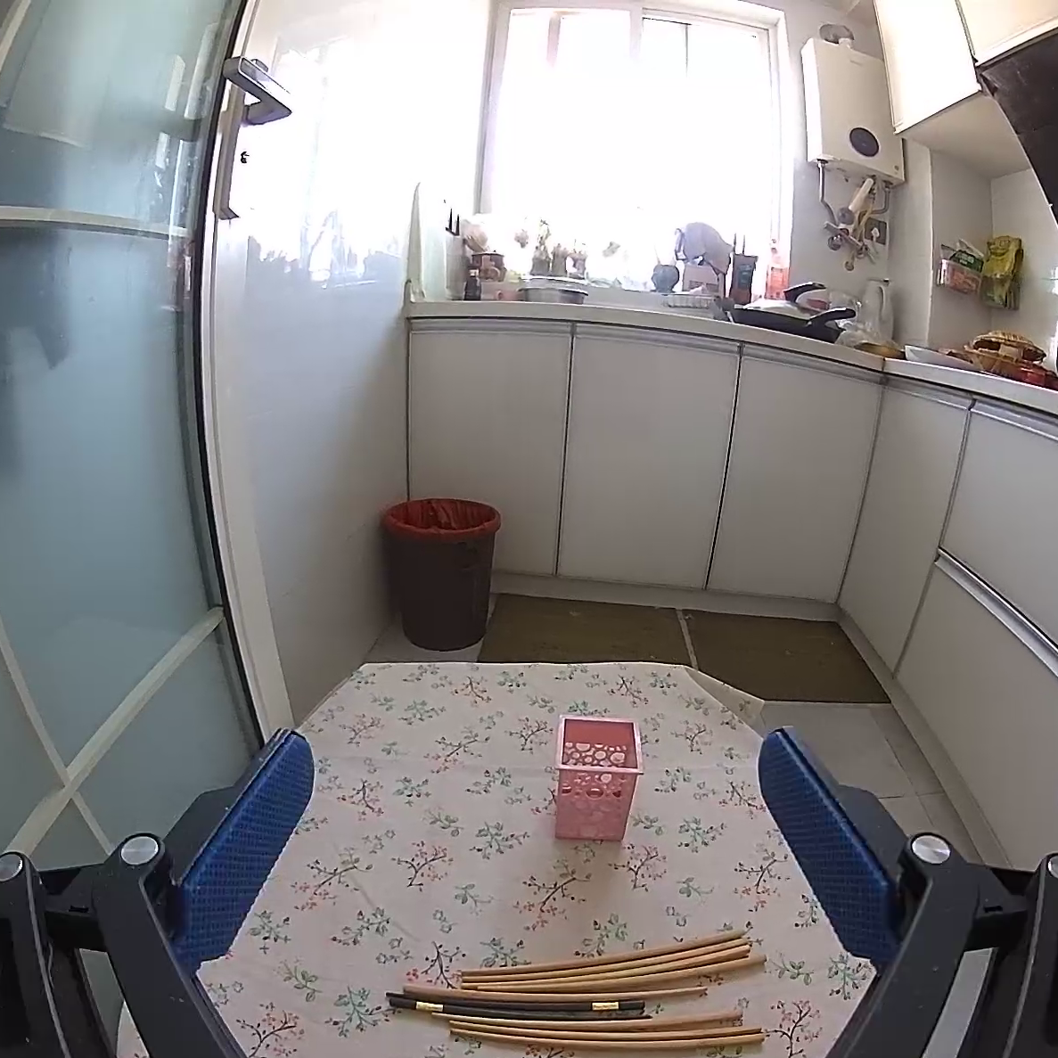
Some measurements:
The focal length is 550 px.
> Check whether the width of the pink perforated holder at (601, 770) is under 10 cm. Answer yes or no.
Yes.
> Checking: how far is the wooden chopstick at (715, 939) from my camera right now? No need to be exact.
38 cm.
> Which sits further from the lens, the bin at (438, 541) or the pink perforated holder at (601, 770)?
The bin.
